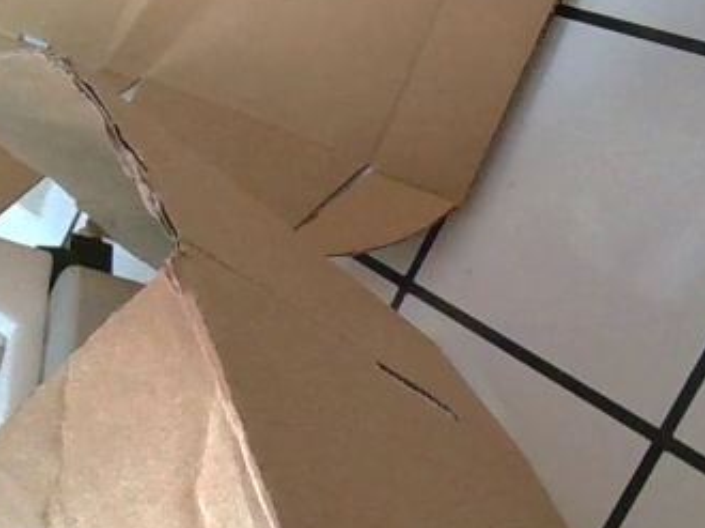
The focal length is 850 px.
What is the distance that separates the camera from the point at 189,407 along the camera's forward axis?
0.107m

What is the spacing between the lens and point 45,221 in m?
0.436

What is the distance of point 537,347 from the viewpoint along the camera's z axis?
24.1 cm

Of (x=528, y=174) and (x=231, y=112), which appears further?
(x=231, y=112)

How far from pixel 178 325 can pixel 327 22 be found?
24.6 centimetres

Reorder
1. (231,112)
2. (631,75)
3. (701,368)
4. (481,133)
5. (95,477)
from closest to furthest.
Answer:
(95,477), (701,368), (631,75), (481,133), (231,112)

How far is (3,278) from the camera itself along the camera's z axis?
0.509 feet

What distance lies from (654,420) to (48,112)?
0.159m

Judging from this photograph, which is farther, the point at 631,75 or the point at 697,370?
the point at 631,75

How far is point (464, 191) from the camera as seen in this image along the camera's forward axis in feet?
0.885

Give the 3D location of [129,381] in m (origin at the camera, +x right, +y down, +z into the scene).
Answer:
(-0.029, 0.016, 0.114)

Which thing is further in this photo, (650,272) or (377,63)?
(377,63)

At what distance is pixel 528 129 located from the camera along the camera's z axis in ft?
0.864

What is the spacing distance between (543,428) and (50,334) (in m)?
0.140

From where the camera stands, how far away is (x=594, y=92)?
252 millimetres

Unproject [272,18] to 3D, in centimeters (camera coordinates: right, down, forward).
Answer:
(-3.2, -10.1, 35.9)

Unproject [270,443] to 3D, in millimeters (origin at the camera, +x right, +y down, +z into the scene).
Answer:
(-10, 22, 105)

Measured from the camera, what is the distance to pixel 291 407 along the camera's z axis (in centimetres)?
11.5

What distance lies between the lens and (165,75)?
397mm

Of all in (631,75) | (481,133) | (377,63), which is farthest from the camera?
(377,63)

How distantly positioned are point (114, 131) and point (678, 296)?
150mm

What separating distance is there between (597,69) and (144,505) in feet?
0.648
